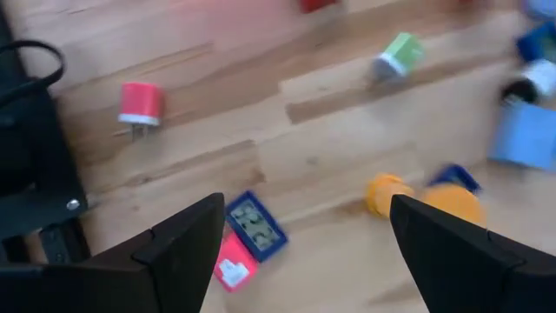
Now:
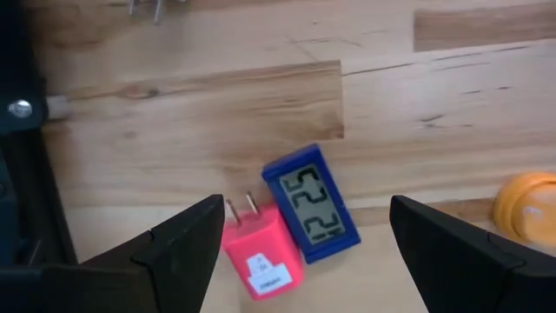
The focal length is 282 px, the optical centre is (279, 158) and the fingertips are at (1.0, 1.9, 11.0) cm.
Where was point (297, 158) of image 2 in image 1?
[239, 199]
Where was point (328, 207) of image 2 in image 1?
[265, 224]
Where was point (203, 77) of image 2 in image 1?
[177, 164]
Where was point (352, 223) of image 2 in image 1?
[282, 232]
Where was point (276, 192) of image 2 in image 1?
[231, 221]
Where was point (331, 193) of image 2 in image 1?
[264, 215]
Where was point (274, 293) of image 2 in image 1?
[240, 285]
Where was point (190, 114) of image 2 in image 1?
[172, 187]
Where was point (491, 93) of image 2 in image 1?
[342, 137]
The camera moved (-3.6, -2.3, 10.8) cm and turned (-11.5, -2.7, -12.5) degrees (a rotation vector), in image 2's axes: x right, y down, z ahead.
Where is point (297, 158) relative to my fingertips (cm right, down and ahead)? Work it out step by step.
Same point in image 1: (239, 199)
Lens distortion: small
Corrected for the turn = (239, 199) rotated by (11.5, 2.7, 12.5) degrees = (251, 134)
Parallax in x = 251 - 297 = -46 px
Pixels from centre = 251 - 279 = -28 px
Depth = (focal length * move right - pixels from centre * move ahead) / parallax = (282 * (-3.6) - (-28) * 10.8) / (-46) = (-1015.2 - (-302.4)) / (-46) = -712.8 / (-46) = 15.5 cm
Right of the camera = (x - centre x) * depth / focal length = (297 - 279) * 15.5 / 282 = 1.0 cm
Down from the camera = (y - centre y) * depth / focal length = (158 - 158) * 15.5 / 282 = 0.0 cm
From the fingertips = (right, down, depth) - fingertips = (1.0, 0.0, 15.5) - (1.0, 1.9, 11.0) = (0.0, -1.9, 4.5) cm
Between the fingers? no
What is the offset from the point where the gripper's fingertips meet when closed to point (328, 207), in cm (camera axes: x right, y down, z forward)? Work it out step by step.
Same point in image 1: (265, 224)
Lens distortion: small
Corrected for the turn = (265, 224) rotated by (11.5, 2.7, 12.5) degrees = (271, 164)
Parallax in x = 271 - 328 = -57 px
Pixels from centre = 271 - 279 = -8 px
Depth = (focal length * move right - pixels from centre * move ahead) / parallax = (282 * (-3.6) - (-8) * 10.8) / (-57) = (-1015.2 - (-86.4)) / (-57) = -928.8 / (-57) = 16.3 cm
Right of the camera = (x - centre x) * depth / focal length = (328 - 279) * 16.3 / 282 = 2.8 cm
Down from the camera = (y - centre y) * depth / focal length = (207 - 158) * 16.3 / 282 = 2.8 cm
From the fingertips = (right, down, depth) - fingertips = (2.8, 2.8, 16.3) - (1.0, 1.9, 11.0) = (1.8, 0.9, 5.3) cm
Between the fingers? no
